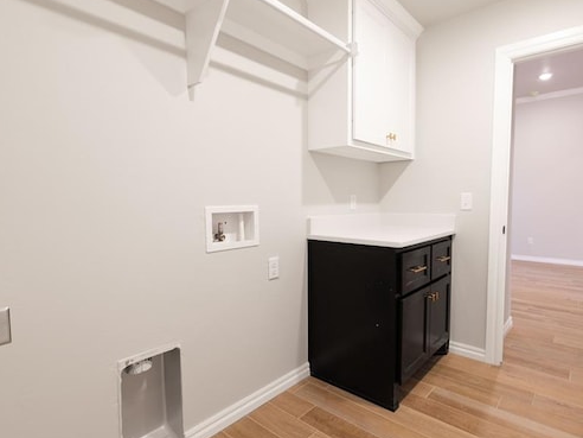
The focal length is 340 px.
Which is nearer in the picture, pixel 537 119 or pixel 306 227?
pixel 306 227

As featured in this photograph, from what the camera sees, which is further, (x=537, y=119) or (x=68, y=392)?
(x=537, y=119)

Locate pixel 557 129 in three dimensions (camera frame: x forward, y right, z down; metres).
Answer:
(5.01, 4.15, -1.39)

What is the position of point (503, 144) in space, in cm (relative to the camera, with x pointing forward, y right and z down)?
(211, 137, -48)

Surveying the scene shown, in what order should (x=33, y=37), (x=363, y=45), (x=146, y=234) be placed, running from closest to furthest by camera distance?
1. (x=33, y=37)
2. (x=146, y=234)
3. (x=363, y=45)

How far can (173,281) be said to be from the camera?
1.52 metres

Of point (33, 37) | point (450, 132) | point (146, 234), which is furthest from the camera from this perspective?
point (450, 132)

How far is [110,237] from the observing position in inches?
52.5

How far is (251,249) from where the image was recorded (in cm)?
181

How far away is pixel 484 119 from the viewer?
2184 mm

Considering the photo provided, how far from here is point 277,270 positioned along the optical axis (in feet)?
6.39

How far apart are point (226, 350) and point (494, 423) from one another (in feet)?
4.53

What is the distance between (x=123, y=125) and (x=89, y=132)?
4.8 inches

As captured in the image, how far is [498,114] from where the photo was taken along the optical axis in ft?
6.93

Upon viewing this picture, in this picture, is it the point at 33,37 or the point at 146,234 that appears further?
the point at 146,234

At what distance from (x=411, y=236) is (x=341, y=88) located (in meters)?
0.92

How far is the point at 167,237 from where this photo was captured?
149 centimetres

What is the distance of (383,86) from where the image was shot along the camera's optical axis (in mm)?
2127

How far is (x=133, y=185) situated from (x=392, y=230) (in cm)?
157

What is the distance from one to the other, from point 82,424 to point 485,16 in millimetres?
3036

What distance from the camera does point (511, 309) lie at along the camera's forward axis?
126 inches

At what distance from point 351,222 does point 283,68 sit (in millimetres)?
1119

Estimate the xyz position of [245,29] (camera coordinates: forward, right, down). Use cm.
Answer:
(171, -22, -94)
